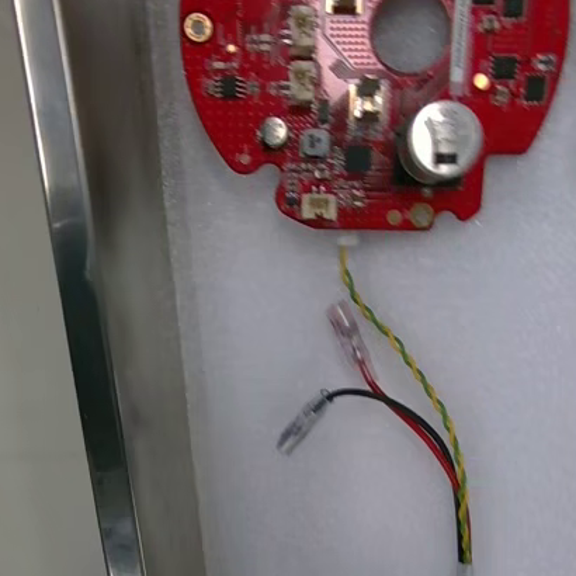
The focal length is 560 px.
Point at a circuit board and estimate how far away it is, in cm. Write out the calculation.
Position in the image: (278, 44)
Edges: (187, 75), (558, 75)
Apparent span = 558 − 187 = 371 px
Real span ≈ 8.8 cm
Distance from the camera = focal length × real span ÷ apparent span = 560 × 8.8 ÷ 371 = 13.3 cm
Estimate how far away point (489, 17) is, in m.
0.127
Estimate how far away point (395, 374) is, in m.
0.154
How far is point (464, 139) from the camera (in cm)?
11.8
